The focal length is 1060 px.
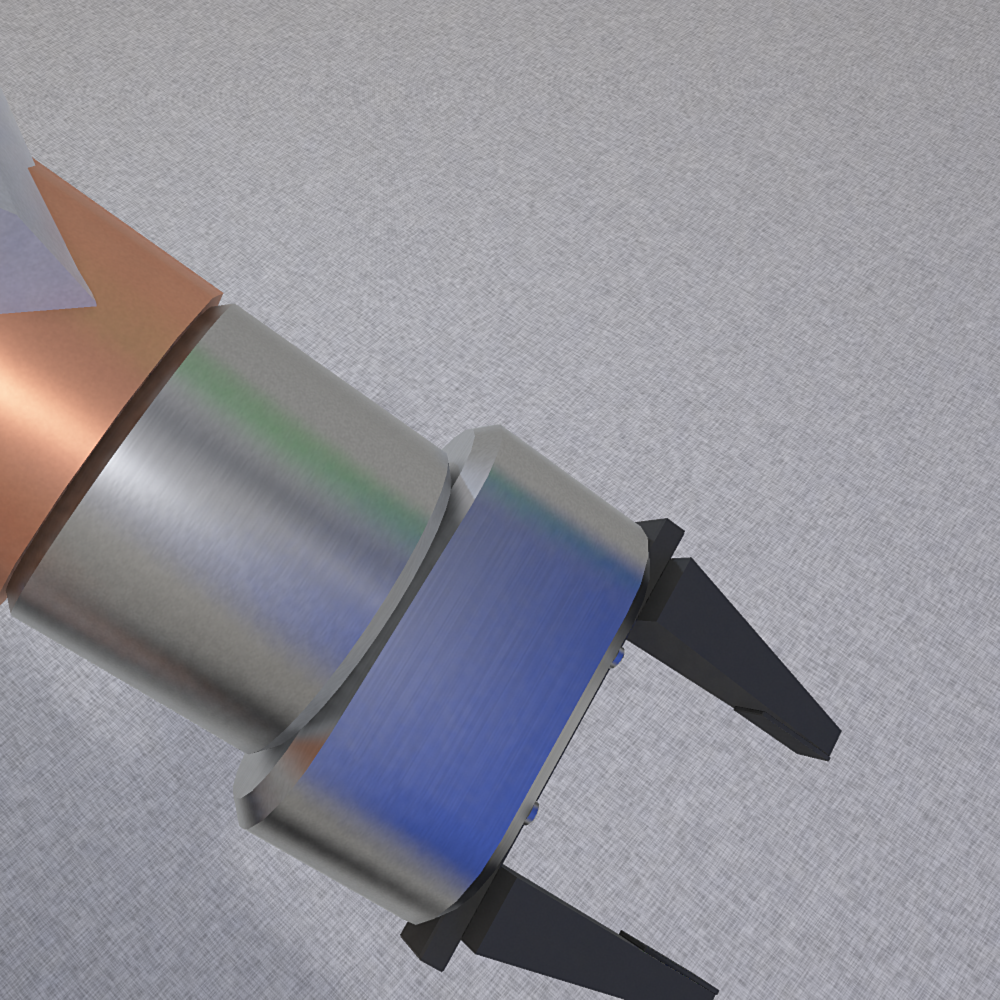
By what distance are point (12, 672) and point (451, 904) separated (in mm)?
1001

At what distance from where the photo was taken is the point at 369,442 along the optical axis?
0.186 metres

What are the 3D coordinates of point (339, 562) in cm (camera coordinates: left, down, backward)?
(2.6, 1.0, -17.5)

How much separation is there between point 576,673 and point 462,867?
41 millimetres

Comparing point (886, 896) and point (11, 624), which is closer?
point (886, 896)

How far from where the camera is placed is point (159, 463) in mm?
166

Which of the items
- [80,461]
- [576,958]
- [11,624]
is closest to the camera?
[80,461]

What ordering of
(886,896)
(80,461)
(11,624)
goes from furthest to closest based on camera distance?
1. (11,624)
2. (886,896)
3. (80,461)

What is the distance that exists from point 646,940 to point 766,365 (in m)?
0.674

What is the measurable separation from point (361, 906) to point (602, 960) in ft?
2.599

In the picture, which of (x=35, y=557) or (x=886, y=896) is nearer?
(x=35, y=557)

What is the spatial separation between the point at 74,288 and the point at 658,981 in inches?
6.75

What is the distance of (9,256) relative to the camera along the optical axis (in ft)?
0.504

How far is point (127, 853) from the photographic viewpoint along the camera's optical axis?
0.969 meters

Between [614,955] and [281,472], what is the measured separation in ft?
0.387

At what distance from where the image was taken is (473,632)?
0.636 ft

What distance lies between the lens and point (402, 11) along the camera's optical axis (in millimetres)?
1670

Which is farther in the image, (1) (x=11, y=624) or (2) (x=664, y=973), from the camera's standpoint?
(1) (x=11, y=624)

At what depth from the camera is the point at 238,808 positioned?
0.646 feet

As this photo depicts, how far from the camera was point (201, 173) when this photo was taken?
1469 millimetres

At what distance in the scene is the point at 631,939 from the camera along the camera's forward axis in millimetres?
225

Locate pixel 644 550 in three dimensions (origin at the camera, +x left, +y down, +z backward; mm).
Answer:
(-29, 10, -213)

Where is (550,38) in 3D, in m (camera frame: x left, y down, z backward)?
(-0.077, -0.706, -1.629)
